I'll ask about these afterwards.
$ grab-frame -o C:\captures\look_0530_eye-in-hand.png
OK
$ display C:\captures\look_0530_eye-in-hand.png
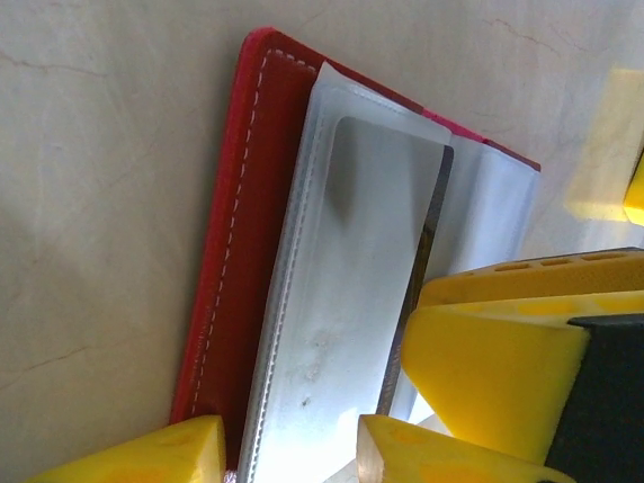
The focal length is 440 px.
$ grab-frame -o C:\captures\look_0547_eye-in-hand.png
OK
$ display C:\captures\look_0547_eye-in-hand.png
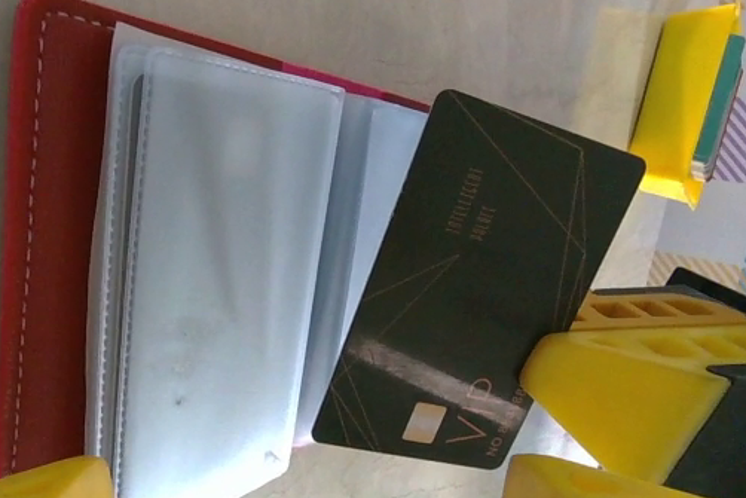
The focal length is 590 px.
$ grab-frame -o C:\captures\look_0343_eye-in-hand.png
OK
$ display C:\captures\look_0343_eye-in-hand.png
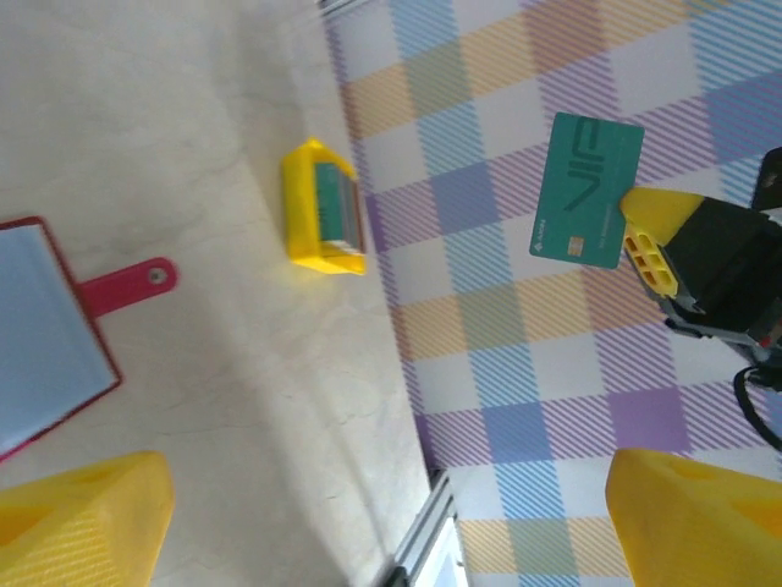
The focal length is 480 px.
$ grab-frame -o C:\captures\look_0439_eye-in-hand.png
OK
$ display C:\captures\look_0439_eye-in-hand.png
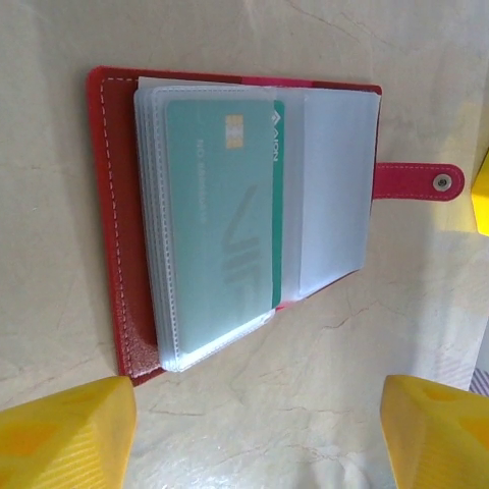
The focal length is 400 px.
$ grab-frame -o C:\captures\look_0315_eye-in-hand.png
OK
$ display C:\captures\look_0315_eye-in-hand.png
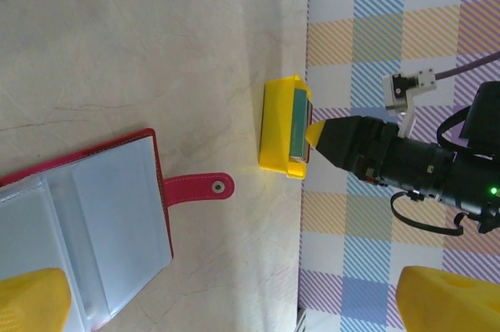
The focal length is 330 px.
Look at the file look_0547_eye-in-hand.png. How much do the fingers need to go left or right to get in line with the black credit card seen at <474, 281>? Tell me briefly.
Approximately 3.8 cm right.
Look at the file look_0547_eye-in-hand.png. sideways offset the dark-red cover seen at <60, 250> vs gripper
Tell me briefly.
4.1 cm left, roughly.
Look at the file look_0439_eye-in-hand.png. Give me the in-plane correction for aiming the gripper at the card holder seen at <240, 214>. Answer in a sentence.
The offset is 0.5 cm left and 1.9 cm up.
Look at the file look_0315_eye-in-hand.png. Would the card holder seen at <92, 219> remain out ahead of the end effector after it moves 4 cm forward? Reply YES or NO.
YES
